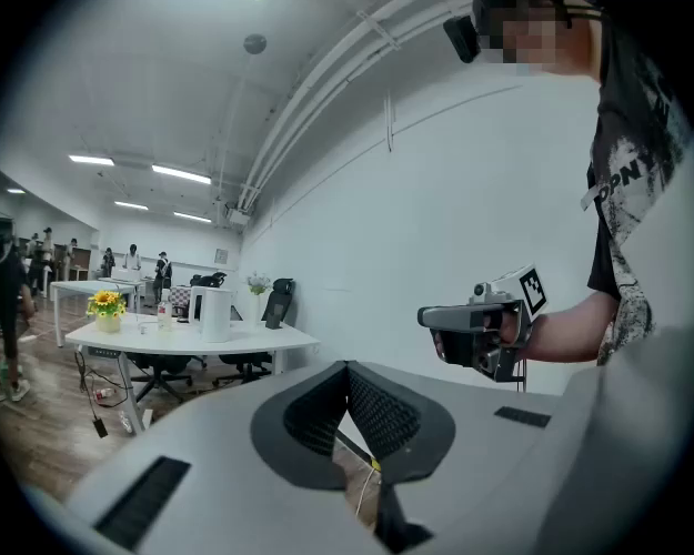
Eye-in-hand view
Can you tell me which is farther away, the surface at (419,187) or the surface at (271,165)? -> surface at (271,165)
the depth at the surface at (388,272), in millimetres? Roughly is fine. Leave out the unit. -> 912
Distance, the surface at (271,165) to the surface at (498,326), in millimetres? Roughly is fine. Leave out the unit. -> 3076
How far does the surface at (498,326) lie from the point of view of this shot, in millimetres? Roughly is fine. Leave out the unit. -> 168
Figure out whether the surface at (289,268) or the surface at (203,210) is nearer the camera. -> surface at (289,268)
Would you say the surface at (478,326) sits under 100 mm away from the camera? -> no
